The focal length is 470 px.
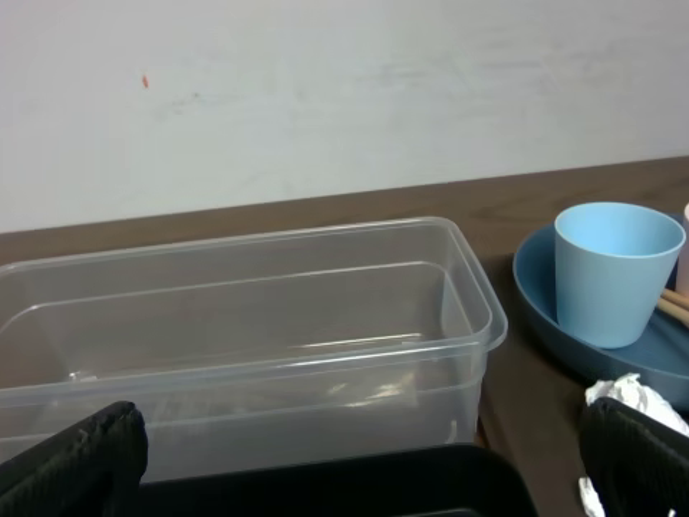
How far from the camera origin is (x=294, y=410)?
0.763 ft

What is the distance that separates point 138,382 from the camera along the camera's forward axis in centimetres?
21.2

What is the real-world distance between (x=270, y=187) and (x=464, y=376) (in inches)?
17.26

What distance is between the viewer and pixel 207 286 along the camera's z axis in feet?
1.099

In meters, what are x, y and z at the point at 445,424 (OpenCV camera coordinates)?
(0.054, 0.089, 0.248)

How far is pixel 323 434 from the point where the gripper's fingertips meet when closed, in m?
0.163

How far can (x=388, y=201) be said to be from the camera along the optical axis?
1.908 ft

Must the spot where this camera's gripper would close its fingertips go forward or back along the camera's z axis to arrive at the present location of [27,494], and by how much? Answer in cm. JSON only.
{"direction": "back", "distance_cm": 2.8}

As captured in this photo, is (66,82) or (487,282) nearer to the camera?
(487,282)

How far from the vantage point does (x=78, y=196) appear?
60.3cm

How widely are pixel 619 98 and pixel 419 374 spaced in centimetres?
52.6

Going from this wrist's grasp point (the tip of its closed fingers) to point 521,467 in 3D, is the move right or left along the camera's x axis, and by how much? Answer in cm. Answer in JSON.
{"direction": "right", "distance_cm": 9.7}

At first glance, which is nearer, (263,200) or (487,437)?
(487,437)

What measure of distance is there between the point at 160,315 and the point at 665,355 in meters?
0.356

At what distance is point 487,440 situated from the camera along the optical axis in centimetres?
27.3

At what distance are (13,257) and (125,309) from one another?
322 millimetres

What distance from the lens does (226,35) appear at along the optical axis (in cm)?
51.7

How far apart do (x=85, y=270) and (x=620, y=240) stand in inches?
14.67

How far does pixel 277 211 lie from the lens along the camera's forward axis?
1.942 ft

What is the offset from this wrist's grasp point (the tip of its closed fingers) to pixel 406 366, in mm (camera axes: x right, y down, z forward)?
(27, 17, 123)

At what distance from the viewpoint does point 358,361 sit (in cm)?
21.3

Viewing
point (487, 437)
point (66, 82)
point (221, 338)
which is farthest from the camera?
point (66, 82)

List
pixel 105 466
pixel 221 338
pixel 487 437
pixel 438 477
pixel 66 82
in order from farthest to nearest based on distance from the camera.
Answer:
pixel 66 82 > pixel 221 338 > pixel 487 437 > pixel 438 477 > pixel 105 466

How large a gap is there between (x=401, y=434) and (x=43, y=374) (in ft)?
0.882

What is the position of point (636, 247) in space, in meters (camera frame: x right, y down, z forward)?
(0.201, -0.007, 0.312)

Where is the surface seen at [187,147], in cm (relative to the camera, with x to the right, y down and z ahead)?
(-19.3, -13.7, 57.8)
